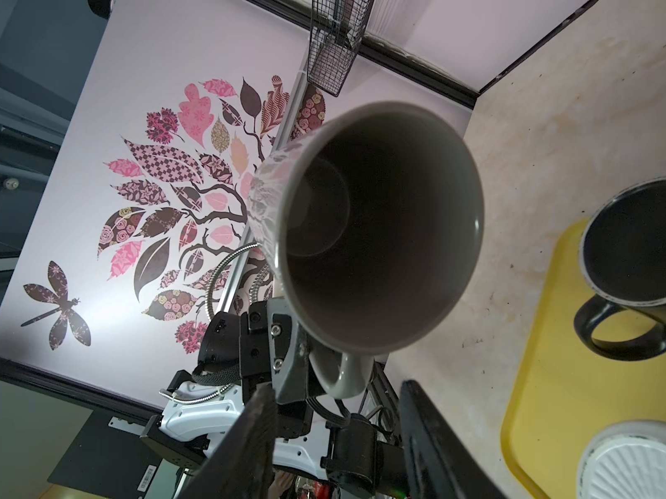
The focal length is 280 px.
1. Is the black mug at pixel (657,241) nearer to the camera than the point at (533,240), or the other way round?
black mug at pixel (657,241)
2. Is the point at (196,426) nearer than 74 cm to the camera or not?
yes
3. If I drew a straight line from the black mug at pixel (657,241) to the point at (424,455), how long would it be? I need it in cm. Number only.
20.0
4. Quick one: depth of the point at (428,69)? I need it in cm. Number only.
73.2
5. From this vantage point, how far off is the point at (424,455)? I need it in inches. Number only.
2.9
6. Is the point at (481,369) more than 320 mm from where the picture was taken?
yes
